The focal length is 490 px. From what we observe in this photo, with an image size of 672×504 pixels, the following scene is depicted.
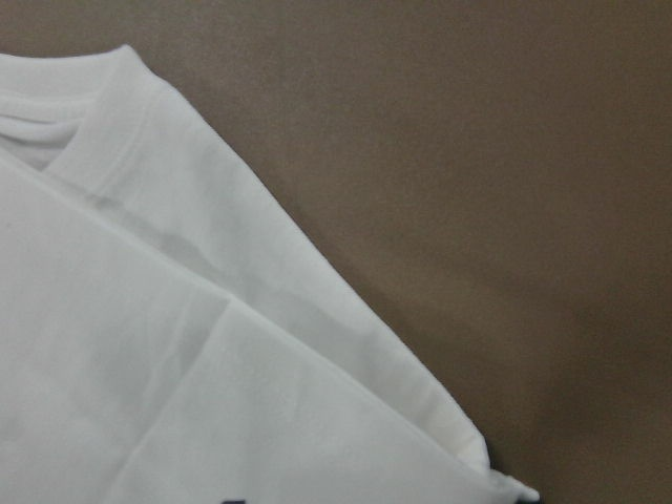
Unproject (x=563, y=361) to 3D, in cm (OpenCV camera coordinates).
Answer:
(6.9, 3.4, 14.8)

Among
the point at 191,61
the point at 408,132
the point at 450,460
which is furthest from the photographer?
the point at 191,61

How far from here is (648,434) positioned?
0.460 ft

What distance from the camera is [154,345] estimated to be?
174 millimetres

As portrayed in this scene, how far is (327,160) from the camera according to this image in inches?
6.78

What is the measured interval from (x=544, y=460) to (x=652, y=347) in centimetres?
4.6

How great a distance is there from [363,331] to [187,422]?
0.225 ft

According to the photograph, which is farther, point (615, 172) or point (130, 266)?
point (130, 266)

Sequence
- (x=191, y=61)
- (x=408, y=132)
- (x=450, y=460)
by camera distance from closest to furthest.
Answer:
(x=450, y=460)
(x=408, y=132)
(x=191, y=61)

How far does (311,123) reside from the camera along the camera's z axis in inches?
6.90

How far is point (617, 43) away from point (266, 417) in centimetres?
16.7

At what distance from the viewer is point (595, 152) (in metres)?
0.154

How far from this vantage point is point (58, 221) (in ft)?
0.619

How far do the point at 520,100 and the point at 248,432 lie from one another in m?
0.142

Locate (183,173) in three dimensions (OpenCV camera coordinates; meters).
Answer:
(-0.057, -0.029, 0.181)

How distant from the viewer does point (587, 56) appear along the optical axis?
15.8cm

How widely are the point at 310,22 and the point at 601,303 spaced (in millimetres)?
140

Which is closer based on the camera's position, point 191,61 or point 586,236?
point 586,236

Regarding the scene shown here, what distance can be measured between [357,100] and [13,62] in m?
0.148

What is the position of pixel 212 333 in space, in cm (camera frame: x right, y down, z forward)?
(-4.3, 2.9, 16.9)

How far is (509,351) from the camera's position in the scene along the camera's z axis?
0.151 m

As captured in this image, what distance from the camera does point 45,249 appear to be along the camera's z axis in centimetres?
18.8

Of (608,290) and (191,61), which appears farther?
(191,61)
